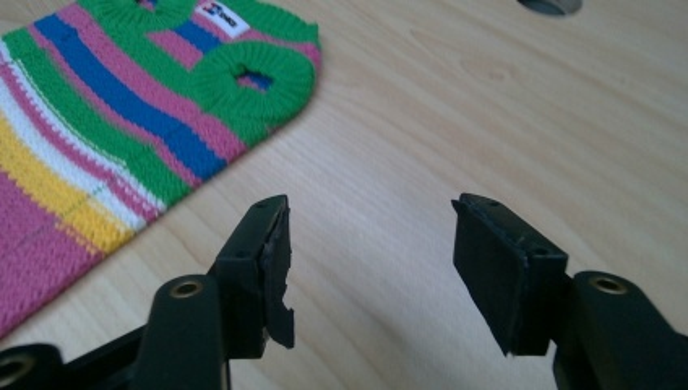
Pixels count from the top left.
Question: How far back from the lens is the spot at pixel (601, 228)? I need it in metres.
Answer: That's 0.170 metres.

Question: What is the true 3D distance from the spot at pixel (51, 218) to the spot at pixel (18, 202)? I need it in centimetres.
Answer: Around 1.9 centimetres.

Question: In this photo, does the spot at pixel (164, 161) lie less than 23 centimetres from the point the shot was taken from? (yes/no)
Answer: yes

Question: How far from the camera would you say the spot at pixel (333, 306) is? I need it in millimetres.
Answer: Depth: 150 millimetres.

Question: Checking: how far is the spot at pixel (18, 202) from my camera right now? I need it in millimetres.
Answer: 159 millimetres or so.

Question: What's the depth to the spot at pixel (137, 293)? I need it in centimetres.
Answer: Looks like 14.9 centimetres.

